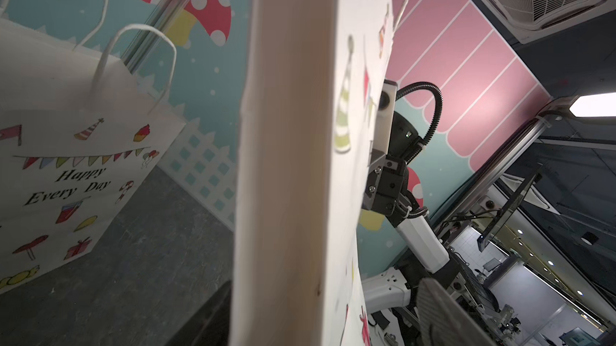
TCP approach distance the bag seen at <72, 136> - 161 millimeters.
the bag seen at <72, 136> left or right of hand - Left.
